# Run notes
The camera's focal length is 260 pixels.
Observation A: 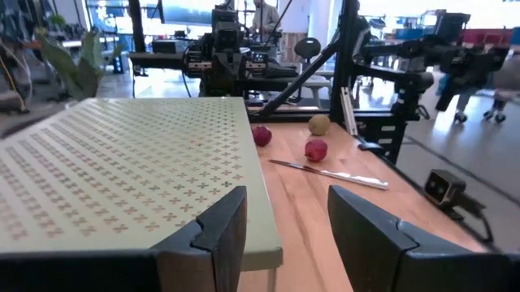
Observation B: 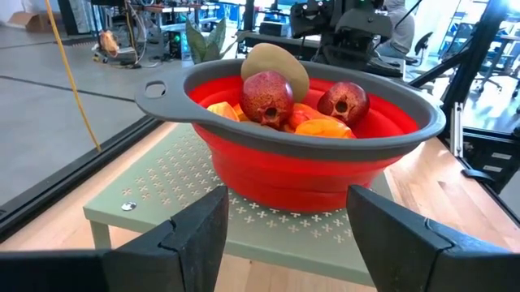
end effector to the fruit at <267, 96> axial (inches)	4.4
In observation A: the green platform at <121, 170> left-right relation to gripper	left
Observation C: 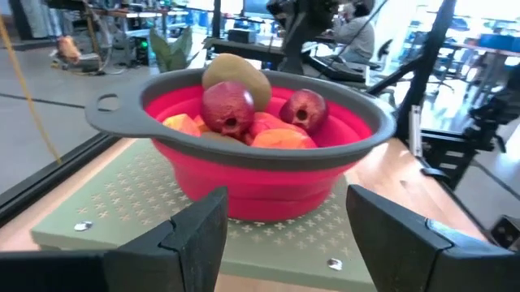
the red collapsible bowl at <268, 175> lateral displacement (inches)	left: 0.3
